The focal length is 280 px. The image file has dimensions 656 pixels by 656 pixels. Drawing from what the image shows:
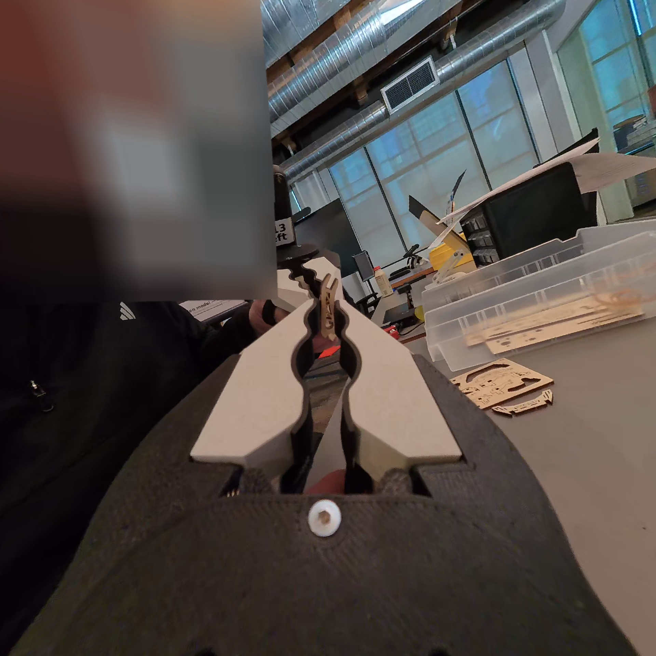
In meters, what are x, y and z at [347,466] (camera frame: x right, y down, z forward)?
(0.021, 0.150, 0.298)

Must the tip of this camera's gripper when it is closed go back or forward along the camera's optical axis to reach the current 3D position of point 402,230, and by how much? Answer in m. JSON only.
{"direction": "forward", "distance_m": 4.713}

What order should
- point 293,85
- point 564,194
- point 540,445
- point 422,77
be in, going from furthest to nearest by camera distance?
1. point 422,77
2. point 293,85
3. point 564,194
4. point 540,445

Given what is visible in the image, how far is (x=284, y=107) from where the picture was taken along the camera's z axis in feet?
9.36

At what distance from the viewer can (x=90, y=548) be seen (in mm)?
49

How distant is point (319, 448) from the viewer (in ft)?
1.22

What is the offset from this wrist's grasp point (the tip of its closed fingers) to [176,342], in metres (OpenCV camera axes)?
(-0.185, 0.032, 0.183)

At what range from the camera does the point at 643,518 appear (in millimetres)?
154

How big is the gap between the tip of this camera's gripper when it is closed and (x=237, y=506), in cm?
11.4

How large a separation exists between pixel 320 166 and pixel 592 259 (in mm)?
5298

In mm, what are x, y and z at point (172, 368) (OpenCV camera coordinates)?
(-175, 45, 309)

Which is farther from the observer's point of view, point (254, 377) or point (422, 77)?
point (422, 77)

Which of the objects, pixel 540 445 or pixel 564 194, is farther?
pixel 564 194

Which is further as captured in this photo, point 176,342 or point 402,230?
point 402,230

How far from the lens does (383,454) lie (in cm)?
6.7

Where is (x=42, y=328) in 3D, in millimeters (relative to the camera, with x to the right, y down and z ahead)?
(-224, 0, 216)

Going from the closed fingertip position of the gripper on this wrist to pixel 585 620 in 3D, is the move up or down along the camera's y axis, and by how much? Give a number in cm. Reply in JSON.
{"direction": "down", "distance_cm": 5.9}

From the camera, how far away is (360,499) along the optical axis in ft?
0.18

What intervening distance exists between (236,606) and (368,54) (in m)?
3.79

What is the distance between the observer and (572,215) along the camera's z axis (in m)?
0.54

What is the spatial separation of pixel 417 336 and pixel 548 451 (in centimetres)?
43.4

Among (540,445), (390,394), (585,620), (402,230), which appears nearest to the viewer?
(585,620)

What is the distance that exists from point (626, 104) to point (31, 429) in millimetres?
6111

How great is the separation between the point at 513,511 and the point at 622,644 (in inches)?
0.73

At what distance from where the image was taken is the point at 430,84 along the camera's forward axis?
140.13 inches

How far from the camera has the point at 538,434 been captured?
23.8 centimetres

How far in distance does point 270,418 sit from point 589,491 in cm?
22.9
